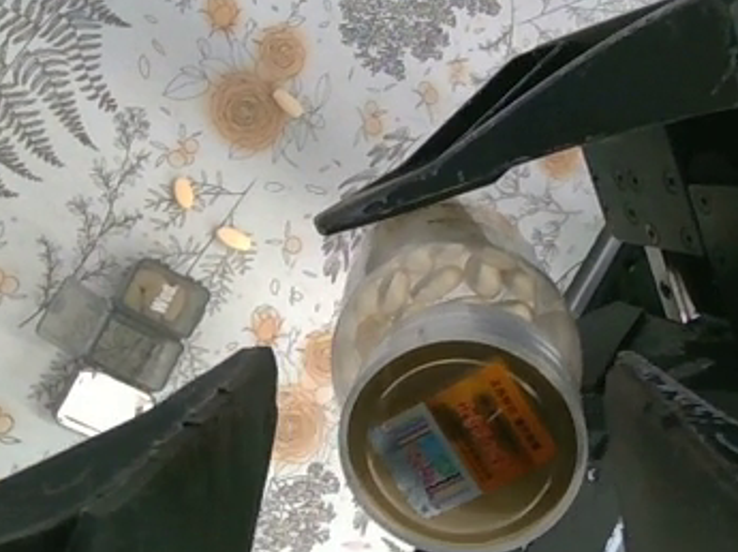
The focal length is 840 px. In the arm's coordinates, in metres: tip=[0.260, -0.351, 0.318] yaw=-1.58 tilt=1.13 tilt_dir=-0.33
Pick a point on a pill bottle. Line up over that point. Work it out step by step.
Pill bottle: at (454, 336)
Where the gripper would land: (435, 361)
Gap right in the image ≈ -0.008 m (measured parallel to the ground, though from here the point appears right of the landing spot)
Gap up in the image ≈ 0.004 m
Image right, in the arm's axes = (cos(yaw), sin(yaw)) = (cos(-1.58), sin(-1.58)) = (-0.009, -1.000)
Image up, in the arm's axes = (-sin(yaw), cos(yaw)) = (1.000, -0.009)
Move = gap right × image right + gap up × image up = -0.008 × (-0.009, -1.000) + 0.004 × (1.000, -0.009) = (0.004, 0.008) m
Goal = tip + move = (0.260, -0.351) + (0.004, 0.008) = (0.264, -0.343) m
Length of the move = √(0.004² + 0.008²) = 0.009 m
Lined up before moving (within 0.02 m)? 0.009 < 0.02, so yes
